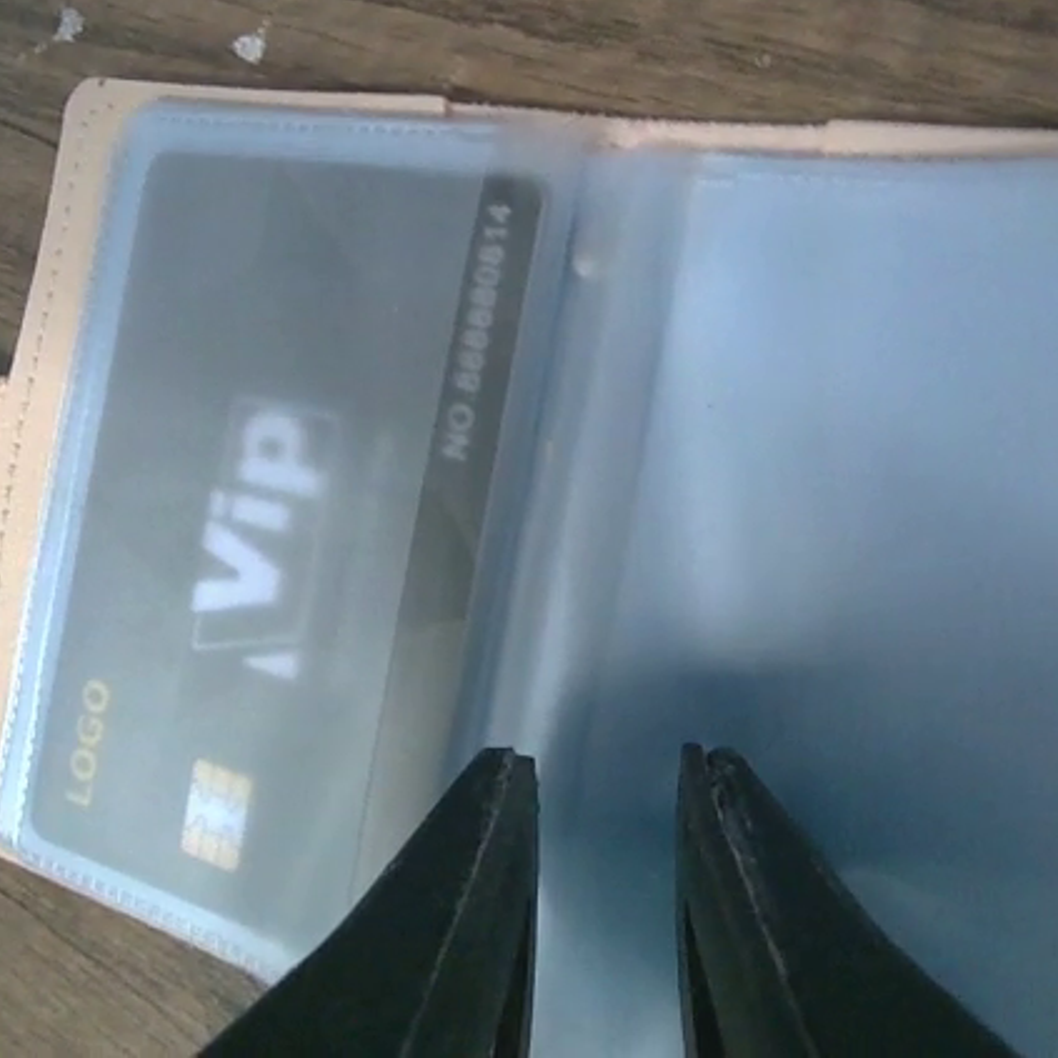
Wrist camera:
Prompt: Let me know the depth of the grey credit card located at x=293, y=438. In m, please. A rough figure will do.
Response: 0.11m

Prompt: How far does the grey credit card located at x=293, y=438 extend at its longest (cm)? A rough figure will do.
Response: 9cm

